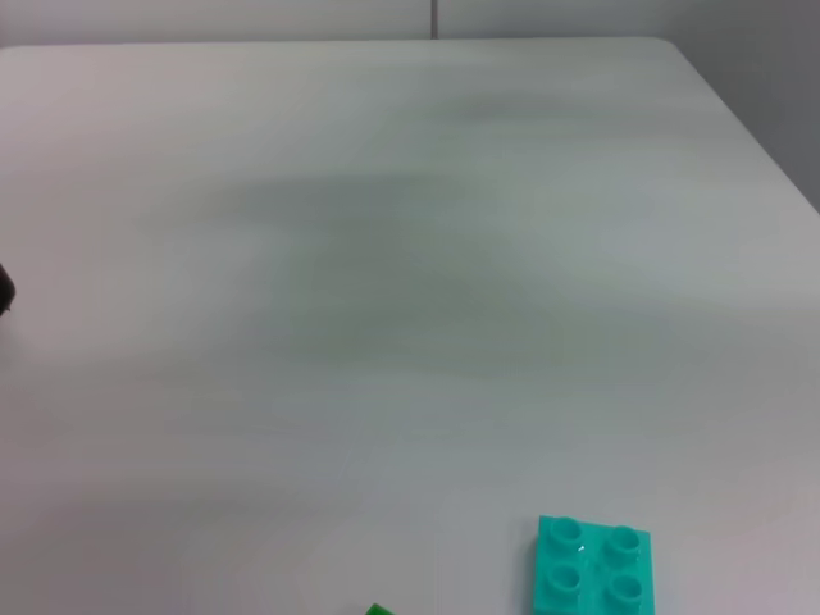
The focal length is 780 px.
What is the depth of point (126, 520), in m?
0.246
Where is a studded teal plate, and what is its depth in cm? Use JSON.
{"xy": [592, 564], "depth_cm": 21.7}
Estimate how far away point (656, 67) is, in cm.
59.4
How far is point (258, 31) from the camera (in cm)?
68.8
